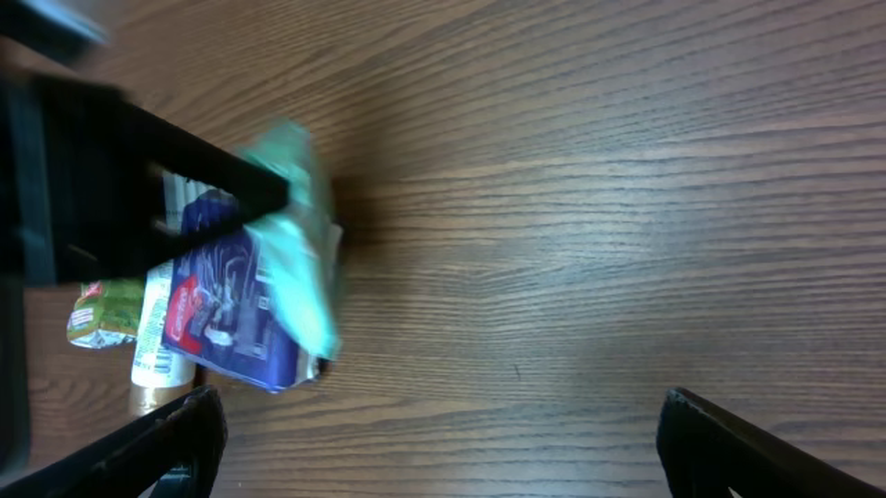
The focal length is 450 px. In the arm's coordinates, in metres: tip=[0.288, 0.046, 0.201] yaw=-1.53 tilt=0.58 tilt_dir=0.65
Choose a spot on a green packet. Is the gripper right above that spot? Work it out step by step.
Green packet: pixel (105, 316)
Going straight down, the gripper lands at: (555, 313)
Offset right in the image ≈ -0.370 m
Offset up in the image ≈ -0.014 m
Image right, in the arm's axes = (cos(yaw), sin(yaw)) = (cos(-1.53), sin(-1.53)) = (0.041, -0.999)
Image up, in the arm's axes = (-sin(yaw), cos(yaw)) = (0.999, 0.041)
Move = offset right × image right + offset up × image up = -0.370 × (0.041, -0.999) + (-0.014) × (0.999, 0.041) = (-0.029, 0.369) m
Goal = tip + move = (0.288, 0.046) + (-0.029, 0.369) = (0.259, 0.415) m
Length of the move = √((-0.029)² + 0.369²) = 0.370 m
Lined up (within 0.02 m)? 0.370 ≥ 0.02, so no
